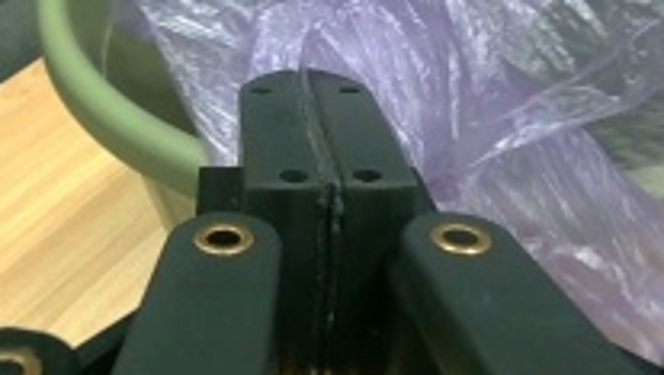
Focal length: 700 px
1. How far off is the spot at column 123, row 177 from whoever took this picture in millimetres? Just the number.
401
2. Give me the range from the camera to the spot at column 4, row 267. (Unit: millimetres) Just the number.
358
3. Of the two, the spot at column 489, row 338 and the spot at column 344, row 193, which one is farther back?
spot at column 344, row 193
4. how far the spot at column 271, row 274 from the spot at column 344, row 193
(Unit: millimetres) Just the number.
18
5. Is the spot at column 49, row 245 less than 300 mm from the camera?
No
